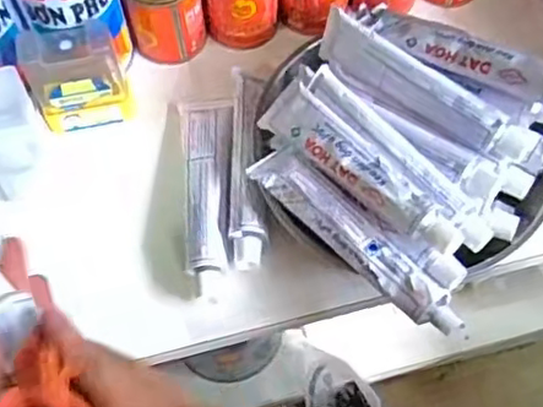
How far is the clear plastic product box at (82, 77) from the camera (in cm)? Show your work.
Edges: (27, 84), (123, 66)
Actual size ≈ 6.7 cm
Size in pixels = √((123 − 27)² + (84 − 66)²) = 98 px
Focal length ≈ 690 px
Depth = focal length × actual size / size in pixels = 690 × 6.7 / 98 = 47.2 cm
